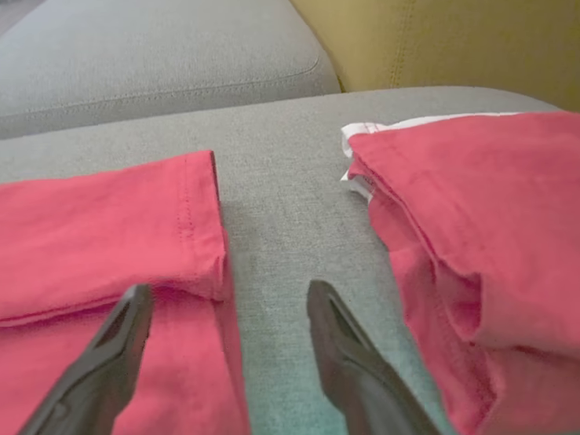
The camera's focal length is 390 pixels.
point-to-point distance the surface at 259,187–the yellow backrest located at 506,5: 344 millimeters
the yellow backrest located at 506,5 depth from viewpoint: 413 millimeters
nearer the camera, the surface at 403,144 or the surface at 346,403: the surface at 346,403
